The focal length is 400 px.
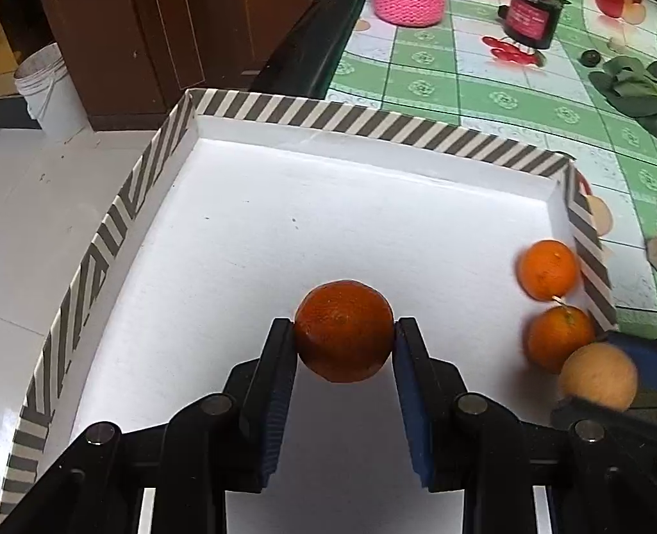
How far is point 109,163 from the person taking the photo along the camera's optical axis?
1.287m

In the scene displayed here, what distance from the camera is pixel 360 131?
0.202m

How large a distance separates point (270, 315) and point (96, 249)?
7.9 centimetres

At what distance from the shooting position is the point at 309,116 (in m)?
0.200

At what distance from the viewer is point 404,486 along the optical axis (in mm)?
135

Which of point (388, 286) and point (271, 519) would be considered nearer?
point (271, 519)

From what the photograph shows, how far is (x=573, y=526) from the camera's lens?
0.050 m

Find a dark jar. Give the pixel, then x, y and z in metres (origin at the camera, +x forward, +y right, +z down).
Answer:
[531,13], at (0.298, 0.204, -0.251)

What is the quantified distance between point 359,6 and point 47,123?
160.5 cm

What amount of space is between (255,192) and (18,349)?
1170 mm

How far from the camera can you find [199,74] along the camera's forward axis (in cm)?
128.5

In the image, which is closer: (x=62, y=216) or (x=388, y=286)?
(x=388, y=286)

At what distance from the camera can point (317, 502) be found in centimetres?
13.2

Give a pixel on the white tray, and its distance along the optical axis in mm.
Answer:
[363, 128], 201 mm

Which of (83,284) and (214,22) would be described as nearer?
(83,284)

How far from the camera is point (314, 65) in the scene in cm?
28.1

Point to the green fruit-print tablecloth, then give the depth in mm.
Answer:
(491, 90), 279 mm

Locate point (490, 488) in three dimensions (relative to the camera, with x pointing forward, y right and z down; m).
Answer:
(0.057, 0.027, 0.039)

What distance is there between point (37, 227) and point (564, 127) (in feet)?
4.967

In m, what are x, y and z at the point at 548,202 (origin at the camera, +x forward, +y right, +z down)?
(0.206, 0.130, -0.036)
